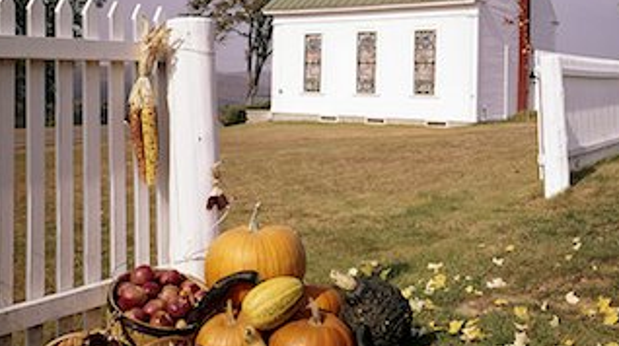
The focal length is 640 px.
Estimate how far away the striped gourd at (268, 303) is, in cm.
305.1
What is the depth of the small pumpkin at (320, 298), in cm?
336.6
